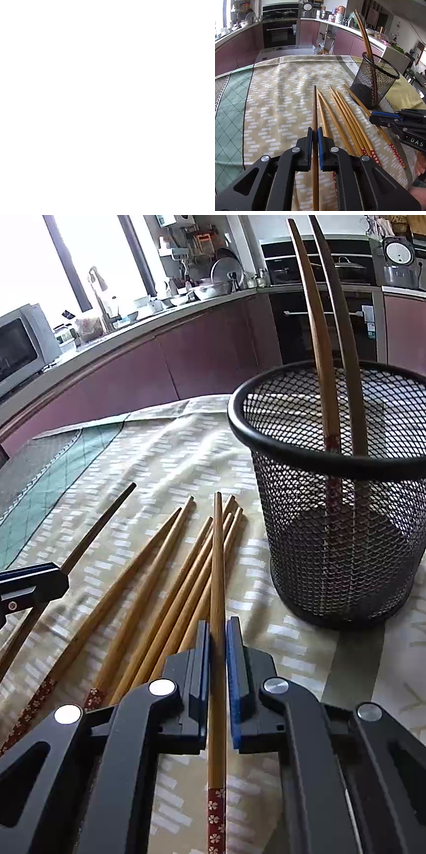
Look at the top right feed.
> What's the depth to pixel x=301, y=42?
Estimated at 202.0 cm.
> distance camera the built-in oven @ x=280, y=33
Its depth is about 163.8 cm.
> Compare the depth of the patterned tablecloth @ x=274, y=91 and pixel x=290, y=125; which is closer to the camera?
Should be pixel x=290, y=125.
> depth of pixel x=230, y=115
Roughly 13.6 cm from the viewpoint.
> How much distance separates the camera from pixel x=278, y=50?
Roughly 192.3 cm.
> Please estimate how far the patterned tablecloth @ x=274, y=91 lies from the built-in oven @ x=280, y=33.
The distance is about 226.0 cm.
